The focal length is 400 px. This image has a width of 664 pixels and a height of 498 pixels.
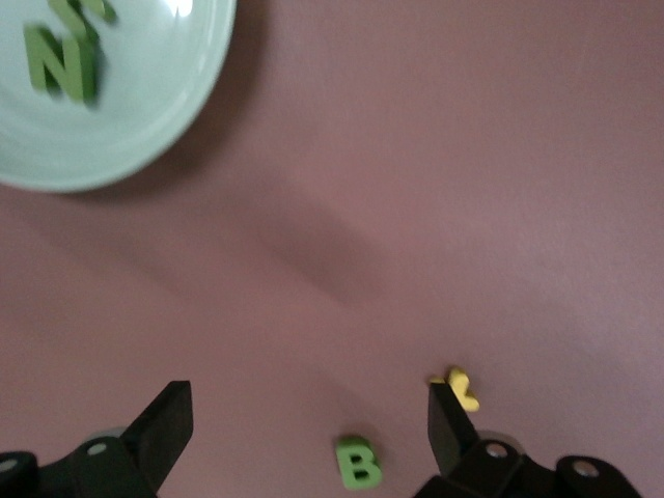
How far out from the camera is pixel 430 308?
0.229 meters

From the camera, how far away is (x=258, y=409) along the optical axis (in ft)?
0.828

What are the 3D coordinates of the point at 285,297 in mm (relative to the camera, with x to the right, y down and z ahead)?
(-29, 25, 234)

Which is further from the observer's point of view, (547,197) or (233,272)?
(233,272)

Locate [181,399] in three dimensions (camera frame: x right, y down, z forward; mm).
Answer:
(-54, 51, 140)

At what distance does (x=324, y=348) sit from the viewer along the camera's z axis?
23.9 centimetres

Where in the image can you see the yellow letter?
(458, 388)

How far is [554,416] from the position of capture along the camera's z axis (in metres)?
0.237

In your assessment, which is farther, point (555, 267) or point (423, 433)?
point (423, 433)

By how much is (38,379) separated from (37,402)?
1.7 centimetres

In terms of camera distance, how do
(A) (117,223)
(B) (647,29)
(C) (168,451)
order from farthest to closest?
(A) (117,223) → (B) (647,29) → (C) (168,451)

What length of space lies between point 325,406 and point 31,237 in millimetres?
204

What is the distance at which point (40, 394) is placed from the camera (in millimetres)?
263

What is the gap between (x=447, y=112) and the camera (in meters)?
0.205

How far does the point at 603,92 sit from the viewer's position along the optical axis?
197mm

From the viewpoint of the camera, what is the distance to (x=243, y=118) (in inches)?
8.38

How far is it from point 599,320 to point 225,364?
0.218 meters

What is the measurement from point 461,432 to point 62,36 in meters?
0.258
